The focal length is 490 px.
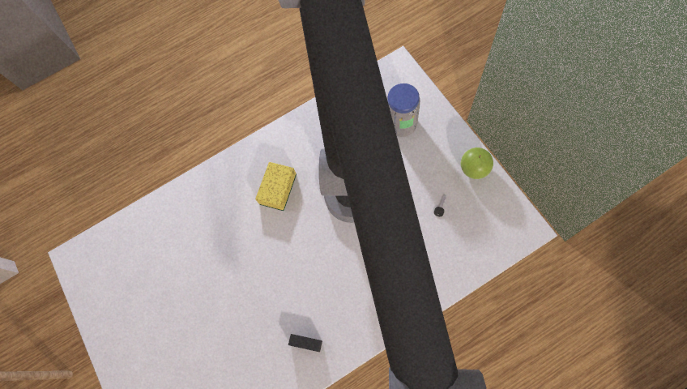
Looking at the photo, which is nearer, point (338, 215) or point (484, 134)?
point (338, 215)

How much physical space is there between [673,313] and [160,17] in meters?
2.49

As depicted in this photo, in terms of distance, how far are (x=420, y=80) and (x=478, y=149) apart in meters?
0.25

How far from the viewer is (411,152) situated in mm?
1150

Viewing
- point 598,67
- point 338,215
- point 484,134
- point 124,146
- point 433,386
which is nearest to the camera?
point 433,386

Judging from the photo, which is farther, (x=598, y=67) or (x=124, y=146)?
(x=124, y=146)

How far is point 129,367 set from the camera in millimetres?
1040

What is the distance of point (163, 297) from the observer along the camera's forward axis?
42.65 inches

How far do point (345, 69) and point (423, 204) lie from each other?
0.61 metres

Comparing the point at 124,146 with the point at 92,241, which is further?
the point at 124,146

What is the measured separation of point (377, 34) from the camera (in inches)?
87.69

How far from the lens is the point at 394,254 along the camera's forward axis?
52.6 cm

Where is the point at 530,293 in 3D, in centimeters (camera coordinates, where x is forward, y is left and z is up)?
(179.9, -68.4, -36.3)

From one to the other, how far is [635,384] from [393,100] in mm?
1375

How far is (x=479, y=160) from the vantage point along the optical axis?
106.1 centimetres

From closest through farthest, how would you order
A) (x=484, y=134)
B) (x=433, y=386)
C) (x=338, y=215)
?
(x=433, y=386) < (x=338, y=215) < (x=484, y=134)

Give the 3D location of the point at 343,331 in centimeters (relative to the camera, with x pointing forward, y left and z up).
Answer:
(102.8, -0.1, -28.7)

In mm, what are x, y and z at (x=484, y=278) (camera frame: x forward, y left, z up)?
(1041, -299, -178)

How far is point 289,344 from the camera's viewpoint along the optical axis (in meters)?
1.00

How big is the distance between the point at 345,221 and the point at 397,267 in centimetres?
57.8

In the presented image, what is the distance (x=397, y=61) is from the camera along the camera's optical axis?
1234 mm

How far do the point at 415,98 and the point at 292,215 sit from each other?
377mm

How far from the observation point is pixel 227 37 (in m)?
2.29
